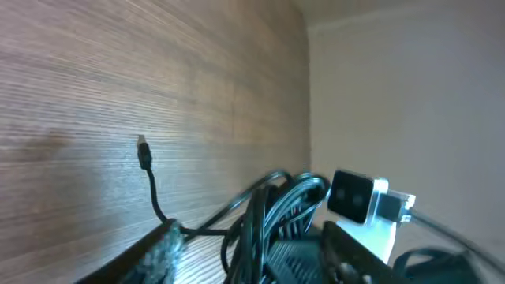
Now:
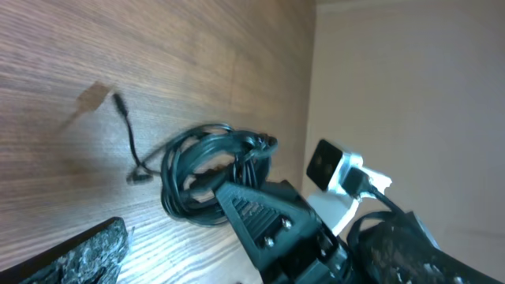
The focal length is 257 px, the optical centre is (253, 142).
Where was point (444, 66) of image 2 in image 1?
[442, 74]
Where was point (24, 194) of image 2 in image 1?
[25, 270]
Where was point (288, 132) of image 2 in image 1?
[293, 155]
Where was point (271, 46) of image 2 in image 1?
[267, 72]
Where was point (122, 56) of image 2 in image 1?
[121, 108]
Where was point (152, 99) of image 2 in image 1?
[154, 146]
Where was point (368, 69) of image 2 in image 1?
[366, 83]
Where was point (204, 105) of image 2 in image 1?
[207, 142]
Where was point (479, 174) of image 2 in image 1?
[494, 180]
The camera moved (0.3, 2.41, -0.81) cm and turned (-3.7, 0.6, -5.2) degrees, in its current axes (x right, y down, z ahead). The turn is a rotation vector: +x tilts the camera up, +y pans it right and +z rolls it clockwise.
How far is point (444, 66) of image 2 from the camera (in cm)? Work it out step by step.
Match in image 1: (442, 74)
Lens distortion: small
Without the rotation = (442, 74) rotated by (3.7, -0.6, 5.2) degrees = (447, 74)
Shift in y = 74 - 66 = 8 px, too small to triangulate
Estimated depth ≈ 66.8 cm
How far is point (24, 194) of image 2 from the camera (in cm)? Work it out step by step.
Match in image 1: (25, 270)
Lens distortion: small
Without the rotation = (25, 270) rotated by (3.7, -0.6, 5.2) degrees = (17, 230)
Shift in y = 230 - 194 = 36 px
Pixels from centre = 230 - 142 = 88 px
Depth = (focal length × move down - pixels from centre × move ahead) / shift = (257 × 2.41 - 88 × (-0.81)) / 36 = (619.37 - (-71.28)) / 36 = 690.65 / 36 = 19.2 cm
